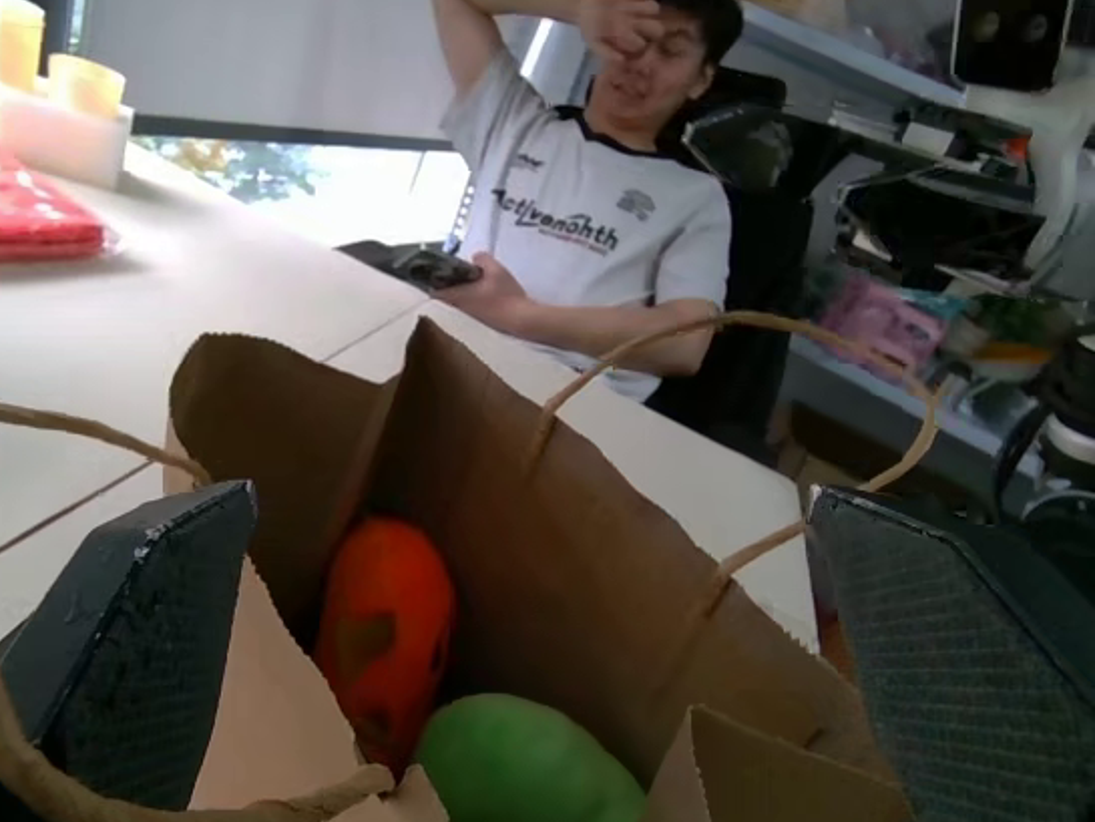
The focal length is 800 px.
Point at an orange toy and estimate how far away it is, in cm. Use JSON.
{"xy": [384, 630], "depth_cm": 24.6}
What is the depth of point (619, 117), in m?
0.984
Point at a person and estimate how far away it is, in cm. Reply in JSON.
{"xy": [593, 197], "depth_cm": 103.5}
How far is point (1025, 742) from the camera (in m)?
0.064
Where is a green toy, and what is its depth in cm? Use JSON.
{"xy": [527, 802], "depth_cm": 20.7}
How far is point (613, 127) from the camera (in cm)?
100.2
